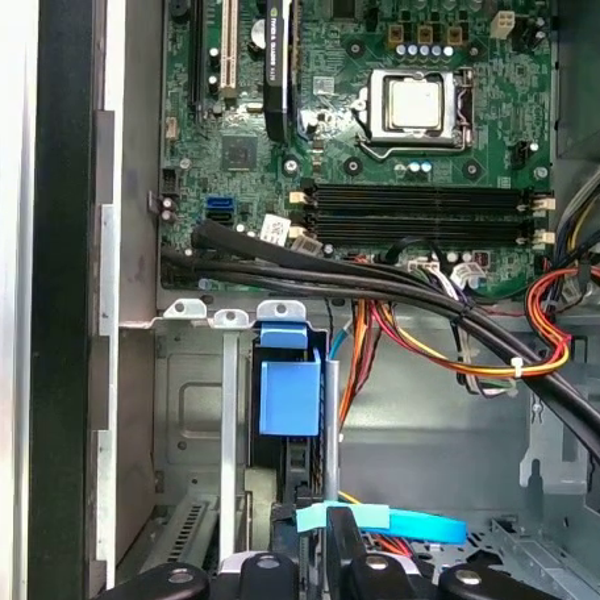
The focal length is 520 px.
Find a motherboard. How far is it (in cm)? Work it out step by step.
Pixel: (336, 128)
Edges: (162, 148), (550, 148)
Apparent size = 550 - 162 = 388 px
True size ≈ 24.6 cm
Depth = focal length × true size / apparent size = 520 × 24.6 / 388 = 33.0 cm
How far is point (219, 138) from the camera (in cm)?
32.7
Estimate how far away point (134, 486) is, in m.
0.281
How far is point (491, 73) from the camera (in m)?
0.328
